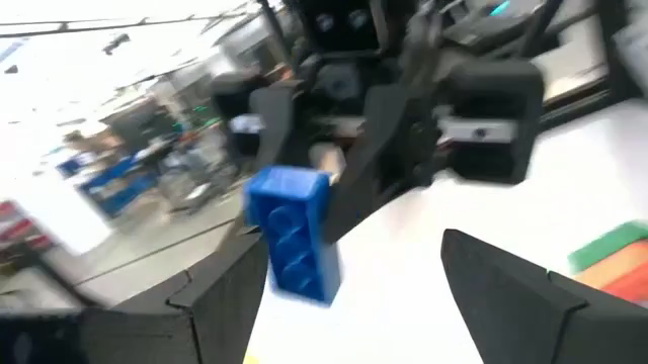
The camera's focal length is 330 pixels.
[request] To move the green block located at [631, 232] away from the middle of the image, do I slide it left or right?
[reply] right
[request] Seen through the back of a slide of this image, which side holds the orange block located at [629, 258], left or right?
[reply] left
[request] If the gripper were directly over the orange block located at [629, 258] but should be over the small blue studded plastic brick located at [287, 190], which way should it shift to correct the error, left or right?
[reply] left
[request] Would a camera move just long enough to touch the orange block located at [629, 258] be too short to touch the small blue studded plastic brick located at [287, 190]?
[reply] no
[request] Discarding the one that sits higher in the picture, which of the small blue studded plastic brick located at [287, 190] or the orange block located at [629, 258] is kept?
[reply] the orange block
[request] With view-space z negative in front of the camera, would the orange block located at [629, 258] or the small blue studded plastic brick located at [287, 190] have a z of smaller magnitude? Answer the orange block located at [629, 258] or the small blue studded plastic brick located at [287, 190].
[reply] the small blue studded plastic brick
